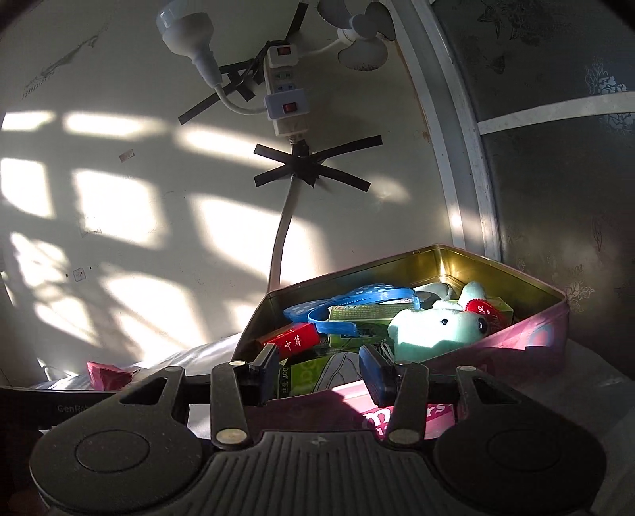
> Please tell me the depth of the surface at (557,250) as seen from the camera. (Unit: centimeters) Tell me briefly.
Depth: 33.2 cm.
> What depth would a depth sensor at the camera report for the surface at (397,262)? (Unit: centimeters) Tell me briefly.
46.9 cm or so.
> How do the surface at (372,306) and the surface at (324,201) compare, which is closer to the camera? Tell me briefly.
That's the surface at (372,306).
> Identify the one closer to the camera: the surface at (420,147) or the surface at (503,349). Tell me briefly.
The surface at (503,349) sits closer.
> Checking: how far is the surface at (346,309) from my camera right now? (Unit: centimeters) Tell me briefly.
Roughly 30.8 cm from the viewpoint.
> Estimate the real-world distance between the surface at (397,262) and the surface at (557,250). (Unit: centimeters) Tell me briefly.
About 26.5 cm.
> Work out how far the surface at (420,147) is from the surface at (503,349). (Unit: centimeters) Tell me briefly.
It's about 43.8 cm.
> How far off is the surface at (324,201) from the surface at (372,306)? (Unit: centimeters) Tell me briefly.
About 25.1 cm, straight-line.
